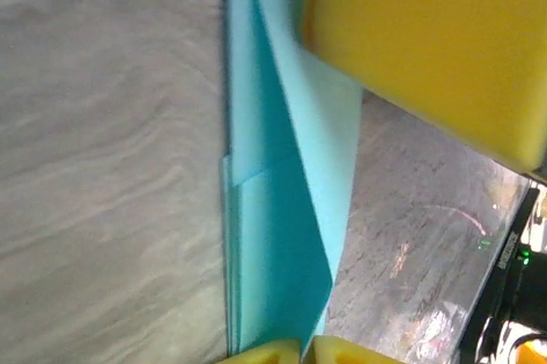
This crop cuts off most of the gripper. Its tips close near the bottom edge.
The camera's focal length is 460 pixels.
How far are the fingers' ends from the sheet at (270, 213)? The gap is 34 mm.
